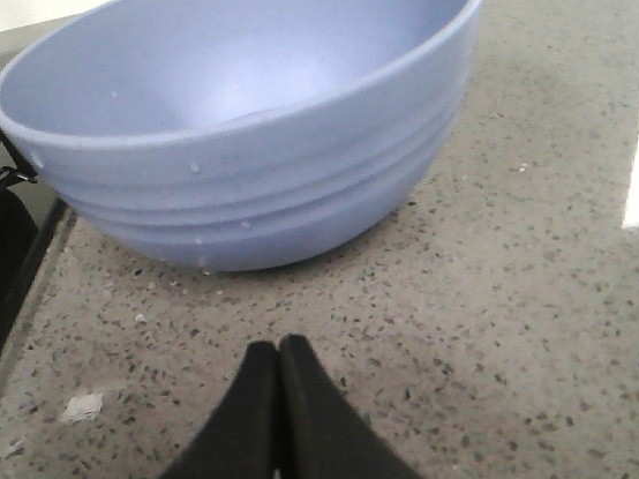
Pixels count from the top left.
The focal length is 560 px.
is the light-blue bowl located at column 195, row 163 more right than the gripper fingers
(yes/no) no
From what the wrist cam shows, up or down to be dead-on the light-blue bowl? up
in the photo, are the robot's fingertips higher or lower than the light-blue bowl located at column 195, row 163 lower
